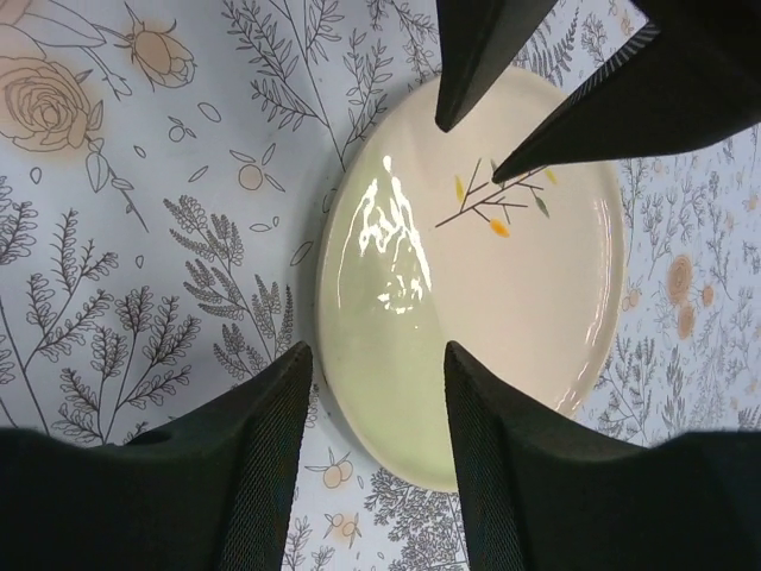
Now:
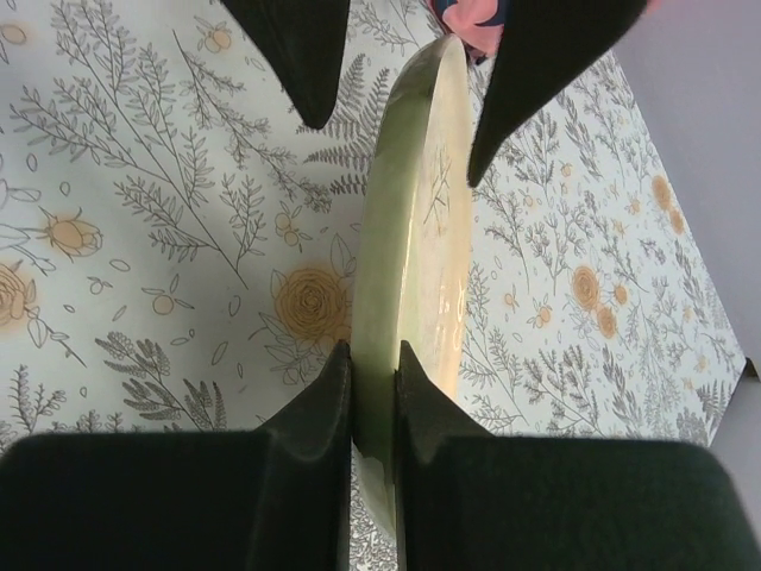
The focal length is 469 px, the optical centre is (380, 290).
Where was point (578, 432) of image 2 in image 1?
[625, 428]
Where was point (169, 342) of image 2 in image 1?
[248, 225]
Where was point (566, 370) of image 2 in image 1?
[634, 362]
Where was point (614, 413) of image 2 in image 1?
[662, 417]
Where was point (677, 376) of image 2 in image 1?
[727, 393]
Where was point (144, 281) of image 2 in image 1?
[234, 141]
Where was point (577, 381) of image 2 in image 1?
[640, 376]
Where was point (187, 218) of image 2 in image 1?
[299, 73]
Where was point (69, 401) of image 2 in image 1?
[121, 268]
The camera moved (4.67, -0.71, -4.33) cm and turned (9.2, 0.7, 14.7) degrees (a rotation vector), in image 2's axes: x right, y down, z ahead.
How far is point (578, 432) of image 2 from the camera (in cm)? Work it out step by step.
Same point in image 1: (625, 428)
Lens distortion: small
Corrected for the turn = (625, 428) rotated by (-9.2, -0.7, -14.7) degrees = (668, 441)
Disparity in x = 668 - 578 = 90 px
Pixels from centre = 668 - 380 = 288 px
Depth = (focal length · move right - pixels from centre · move ahead) / disparity = (469 · 4.67 - 288 · (-4.33)) / 90 = (2190.23 - (-1247.04)) / 90 = 3437.27 / 90 = 38.2 cm
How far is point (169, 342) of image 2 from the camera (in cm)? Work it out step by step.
Same point in image 1: (248, 225)
Lens distortion: small
Corrected for the turn = (248, 225) rotated by (-9.2, -0.7, -14.7) degrees = (240, 336)
Disparity in x = 240 - 169 = 71 px
Pixels from centre = 240 - 380 = -140 px
Depth = (focal length · move right - pixels from centre · move ahead) / disparity = (469 · 4.67 - (-140) · (-4.33)) / 71 = (2190.23 - 606.2) / 71 = 1584.03 / 71 = 22.3 cm
